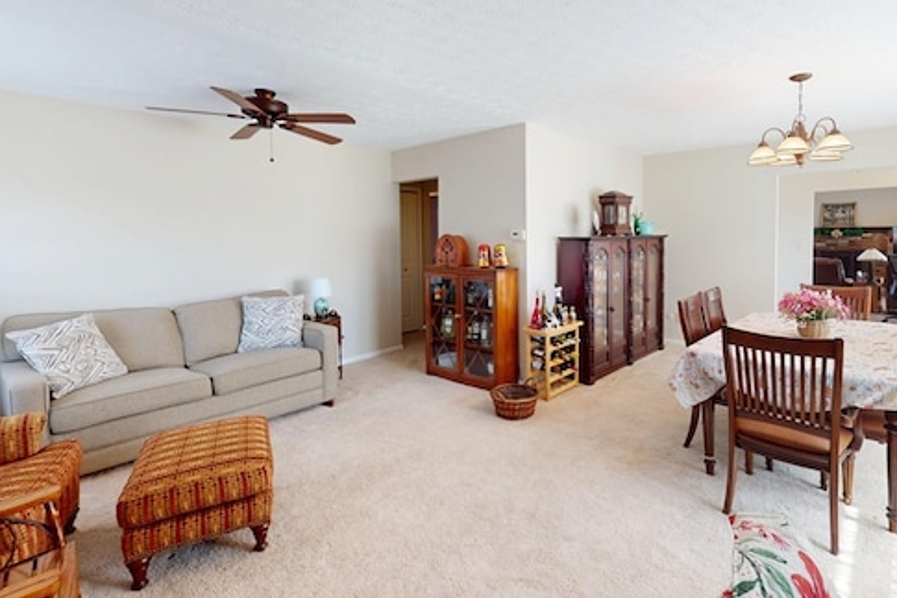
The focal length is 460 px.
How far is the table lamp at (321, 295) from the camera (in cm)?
447.3
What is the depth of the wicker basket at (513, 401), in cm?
340.5
